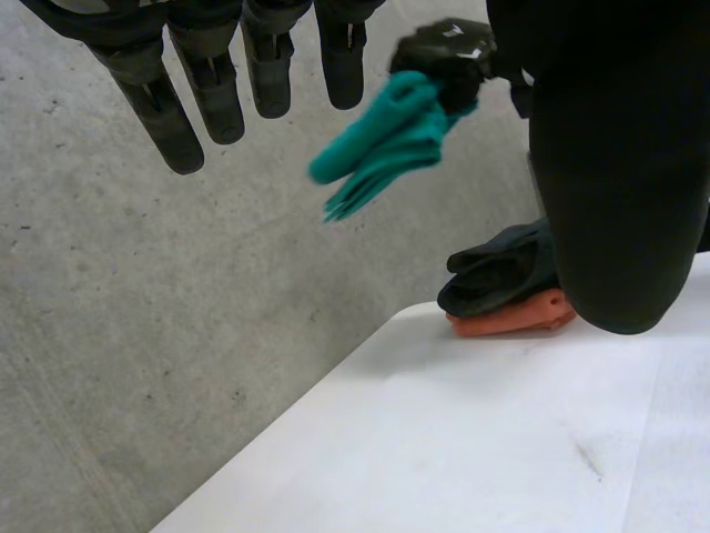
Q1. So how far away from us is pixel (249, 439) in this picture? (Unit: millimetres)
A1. 698

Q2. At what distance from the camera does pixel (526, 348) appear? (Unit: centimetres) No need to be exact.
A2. 57

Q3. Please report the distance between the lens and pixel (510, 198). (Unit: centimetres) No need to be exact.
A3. 148

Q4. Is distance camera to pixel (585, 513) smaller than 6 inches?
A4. Nope.

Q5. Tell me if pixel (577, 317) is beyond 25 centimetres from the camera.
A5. Yep.

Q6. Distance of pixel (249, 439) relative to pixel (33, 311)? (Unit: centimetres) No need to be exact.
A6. 36

